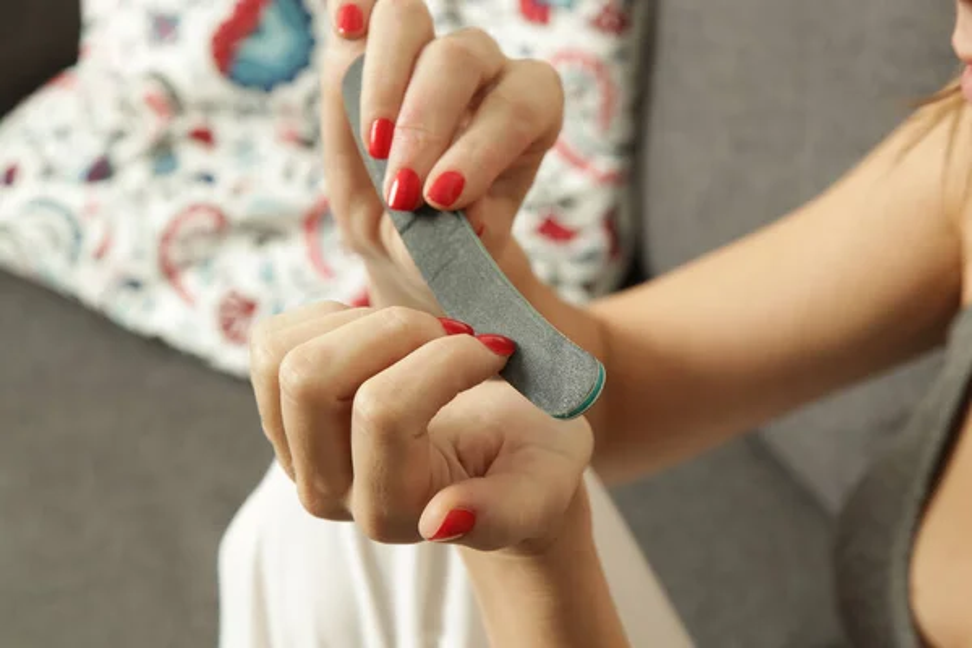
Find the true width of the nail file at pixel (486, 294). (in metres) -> roughly 0.026 metres
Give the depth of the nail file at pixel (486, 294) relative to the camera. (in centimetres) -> roughly 57.3 centimetres
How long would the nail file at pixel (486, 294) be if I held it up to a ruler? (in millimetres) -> roughly 160 millimetres
